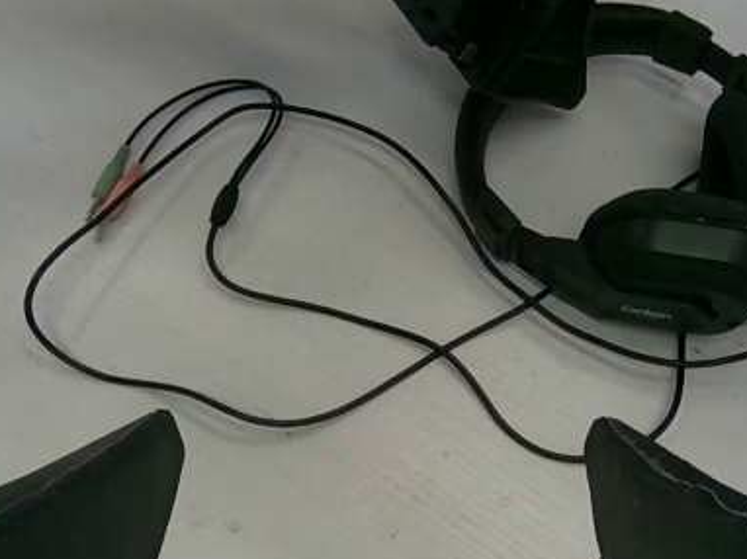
Give me the fingertip distance to the headphones. Measure in millimeters. Answer in JSON. -> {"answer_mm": 222}
